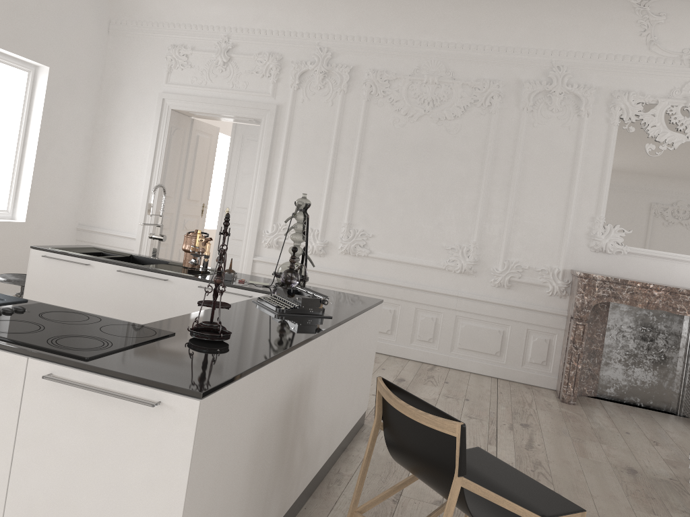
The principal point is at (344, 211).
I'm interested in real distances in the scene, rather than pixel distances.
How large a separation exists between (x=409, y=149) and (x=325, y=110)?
1.08 m

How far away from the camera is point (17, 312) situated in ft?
7.24

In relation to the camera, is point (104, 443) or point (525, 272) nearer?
point (104, 443)

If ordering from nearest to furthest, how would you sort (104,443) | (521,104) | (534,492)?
(104,443) < (534,492) < (521,104)

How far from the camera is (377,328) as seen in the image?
4.15m

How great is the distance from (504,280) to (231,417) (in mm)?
4774

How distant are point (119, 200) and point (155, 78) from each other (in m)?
1.59

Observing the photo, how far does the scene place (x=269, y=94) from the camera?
22.9ft

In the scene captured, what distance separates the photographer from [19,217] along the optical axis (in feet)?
22.1

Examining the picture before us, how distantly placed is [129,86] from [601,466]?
21.4ft

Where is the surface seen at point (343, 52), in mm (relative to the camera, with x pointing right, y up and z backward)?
(-19, 1803, -6788)

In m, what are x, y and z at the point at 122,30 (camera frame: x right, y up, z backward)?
(-2.81, 2.28, -7.53)

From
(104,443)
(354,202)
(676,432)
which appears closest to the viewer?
(104,443)

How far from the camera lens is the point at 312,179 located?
6813 millimetres

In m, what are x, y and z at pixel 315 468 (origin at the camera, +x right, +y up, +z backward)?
(-0.15, -1.30, -3.00)

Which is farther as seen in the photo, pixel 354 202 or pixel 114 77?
pixel 114 77

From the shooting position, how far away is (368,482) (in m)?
3.28

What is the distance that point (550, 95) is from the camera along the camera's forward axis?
243 inches

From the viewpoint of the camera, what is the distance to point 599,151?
606cm

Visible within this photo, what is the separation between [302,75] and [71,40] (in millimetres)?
2744

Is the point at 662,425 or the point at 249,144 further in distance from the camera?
the point at 249,144

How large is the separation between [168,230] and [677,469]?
604 cm

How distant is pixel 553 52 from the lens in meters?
6.19
